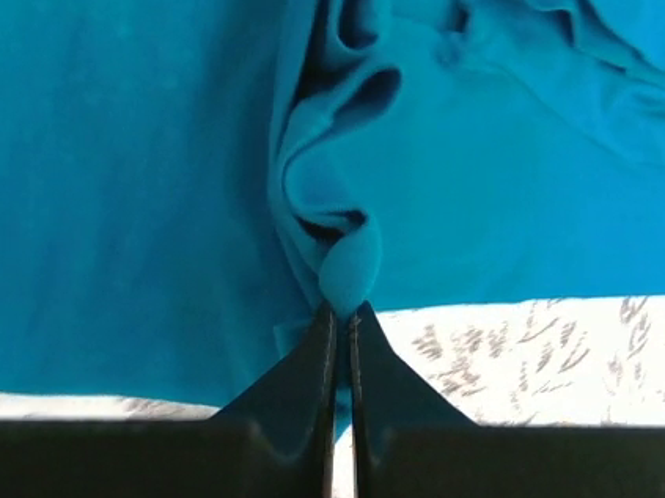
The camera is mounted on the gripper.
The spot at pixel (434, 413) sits 8.3 centimetres from the camera.
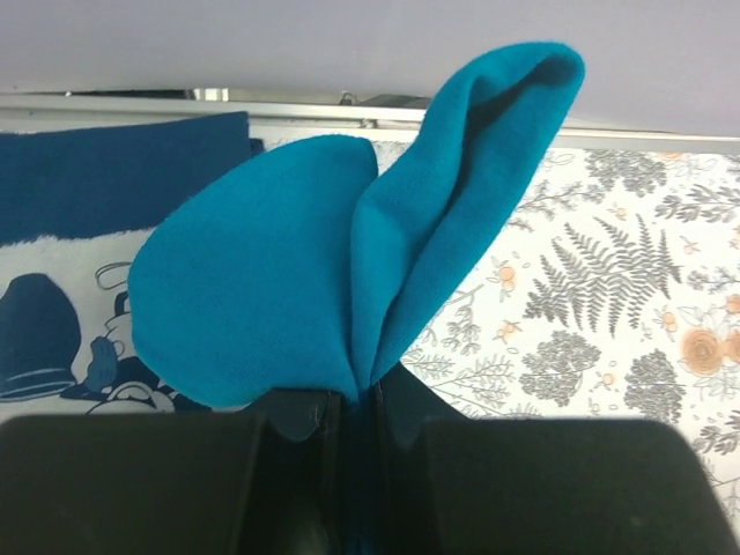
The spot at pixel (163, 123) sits 30.4 centimetres from the camera.
